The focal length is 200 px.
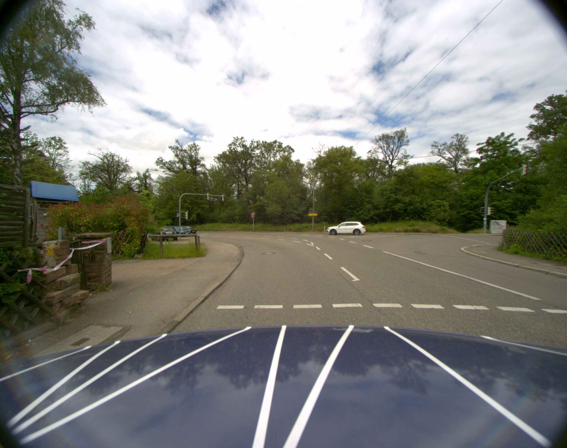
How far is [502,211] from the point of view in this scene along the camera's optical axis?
81.8 ft

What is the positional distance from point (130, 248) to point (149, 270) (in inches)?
70.2

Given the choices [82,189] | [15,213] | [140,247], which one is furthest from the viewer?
[82,189]

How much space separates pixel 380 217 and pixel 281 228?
1608 centimetres

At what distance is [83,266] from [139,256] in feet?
14.2

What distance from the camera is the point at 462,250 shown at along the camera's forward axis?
12.4 m

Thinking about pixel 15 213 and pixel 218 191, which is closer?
pixel 15 213

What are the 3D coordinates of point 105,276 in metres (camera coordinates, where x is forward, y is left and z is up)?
(4.52, 4.07, -1.13)

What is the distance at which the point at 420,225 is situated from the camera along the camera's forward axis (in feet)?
85.9

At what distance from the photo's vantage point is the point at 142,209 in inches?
327

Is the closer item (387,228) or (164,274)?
(164,274)

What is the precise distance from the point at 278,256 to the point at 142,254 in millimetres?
6037

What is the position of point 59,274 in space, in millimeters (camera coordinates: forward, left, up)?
(3025, 3422, -729)

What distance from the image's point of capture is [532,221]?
9.77 m

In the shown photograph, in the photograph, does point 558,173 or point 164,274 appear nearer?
point 164,274

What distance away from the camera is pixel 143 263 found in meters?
7.71

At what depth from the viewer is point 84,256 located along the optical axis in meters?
3.80

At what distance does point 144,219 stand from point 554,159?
67.7 feet

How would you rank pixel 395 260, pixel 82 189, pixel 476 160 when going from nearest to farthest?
1. pixel 395 260
2. pixel 476 160
3. pixel 82 189

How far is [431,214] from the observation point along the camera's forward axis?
27628 millimetres

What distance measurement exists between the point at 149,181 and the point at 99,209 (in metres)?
51.0

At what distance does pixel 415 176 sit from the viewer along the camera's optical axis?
27599mm

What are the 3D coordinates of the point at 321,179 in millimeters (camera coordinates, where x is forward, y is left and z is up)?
(32707, -6104, 7612)
